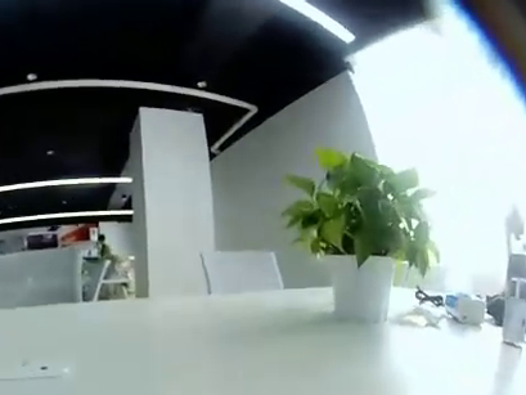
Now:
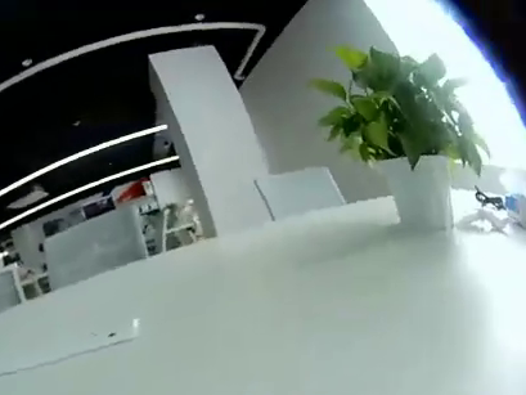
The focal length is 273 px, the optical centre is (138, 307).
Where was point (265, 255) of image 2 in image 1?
[199, 323]
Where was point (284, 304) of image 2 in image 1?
[215, 369]
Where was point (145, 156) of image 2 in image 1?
[101, 203]
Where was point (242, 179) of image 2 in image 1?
[187, 248]
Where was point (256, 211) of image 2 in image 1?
[192, 281]
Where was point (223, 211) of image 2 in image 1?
[160, 275]
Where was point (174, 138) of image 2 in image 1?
[134, 193]
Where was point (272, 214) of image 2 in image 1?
[209, 287]
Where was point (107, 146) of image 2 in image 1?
[69, 183]
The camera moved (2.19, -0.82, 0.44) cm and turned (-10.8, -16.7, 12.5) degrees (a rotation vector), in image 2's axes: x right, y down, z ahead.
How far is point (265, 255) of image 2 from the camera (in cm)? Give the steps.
Same point in image 1: (199, 323)
Lens distortion: too large to triangulate
Depth ~ 43.4 cm
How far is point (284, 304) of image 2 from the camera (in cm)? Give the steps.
Same point in image 1: (215, 369)
Lens distortion: too large to triangulate
Depth ~ 24.4 cm
